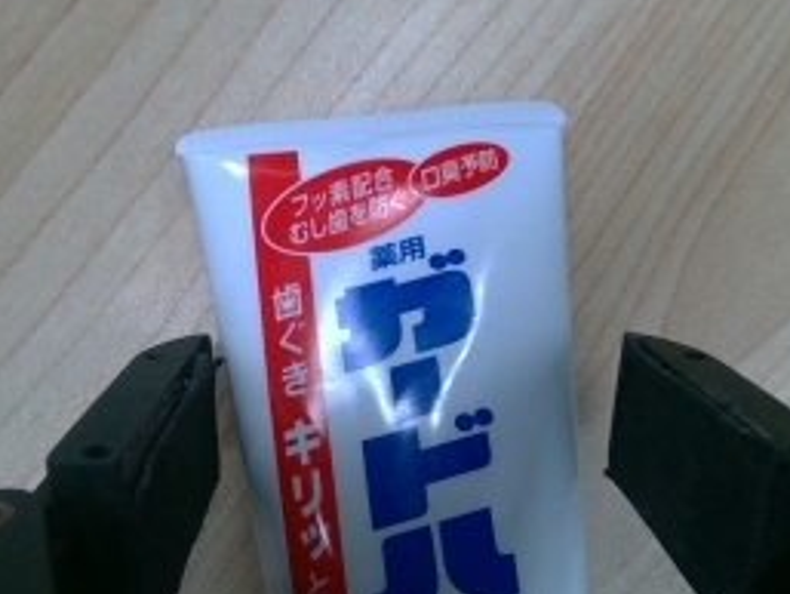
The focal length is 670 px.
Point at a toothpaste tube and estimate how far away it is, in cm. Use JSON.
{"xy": [382, 220], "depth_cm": 9.8}
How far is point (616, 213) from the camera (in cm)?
11.3
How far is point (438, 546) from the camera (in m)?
0.088
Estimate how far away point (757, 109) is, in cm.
11.3
